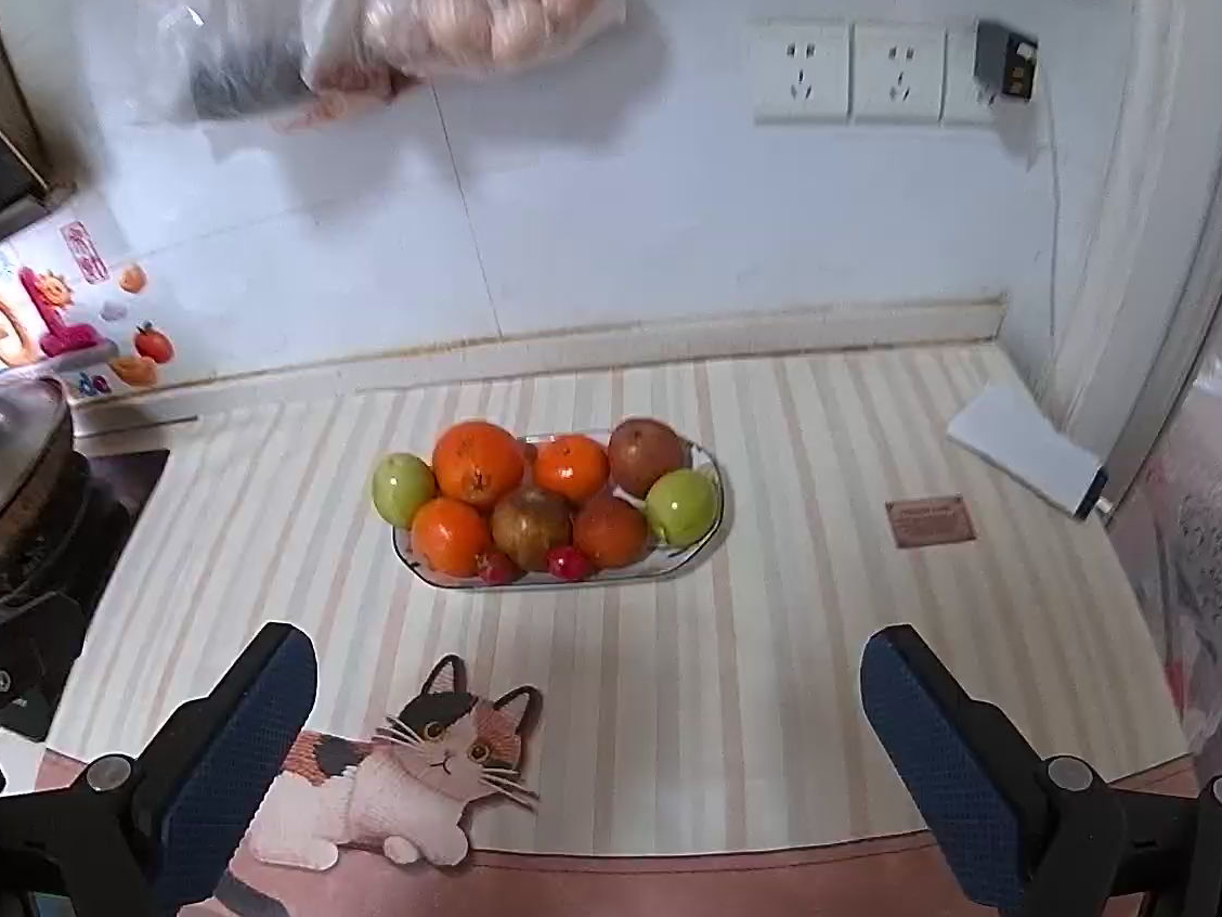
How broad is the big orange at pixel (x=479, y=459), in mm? Somewhere near 75 millimetres.
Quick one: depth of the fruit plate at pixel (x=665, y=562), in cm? Around 51.3 centimetres.
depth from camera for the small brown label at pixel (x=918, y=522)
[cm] It's about 50.8 centimetres away.
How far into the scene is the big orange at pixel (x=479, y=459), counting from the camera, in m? Approximately 0.529 metres.
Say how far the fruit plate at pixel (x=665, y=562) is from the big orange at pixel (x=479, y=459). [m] Best guess: 0.167 metres.
